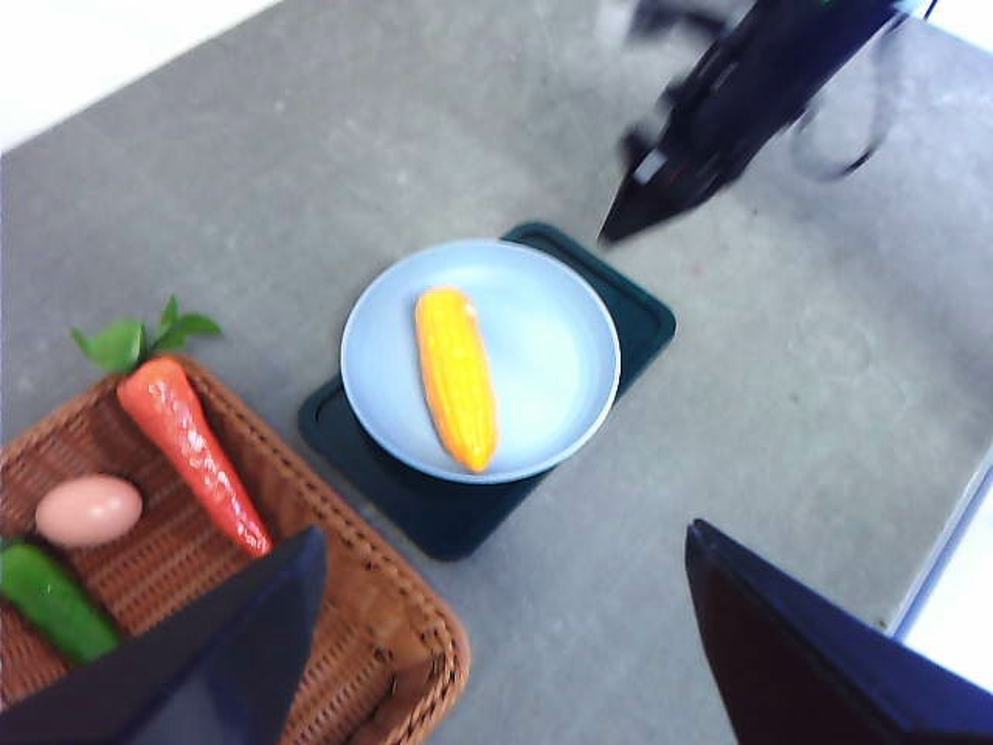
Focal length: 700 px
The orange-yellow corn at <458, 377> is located 15 inches from the end effector's fingertips.
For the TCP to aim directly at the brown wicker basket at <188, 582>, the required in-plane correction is 8 inches left and 8 inches down.
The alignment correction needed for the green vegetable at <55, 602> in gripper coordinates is 10 inches left and 8 inches down.
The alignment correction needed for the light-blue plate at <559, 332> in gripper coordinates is 2 inches right and 4 inches down.
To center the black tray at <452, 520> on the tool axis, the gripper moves 2 inches left and 7 inches down.
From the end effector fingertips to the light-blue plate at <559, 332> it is 17 inches.
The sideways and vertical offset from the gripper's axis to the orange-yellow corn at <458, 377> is 1 inch left and 4 inches down.
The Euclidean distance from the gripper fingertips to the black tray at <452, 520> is 14 inches.
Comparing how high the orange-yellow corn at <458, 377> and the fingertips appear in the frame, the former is higher.
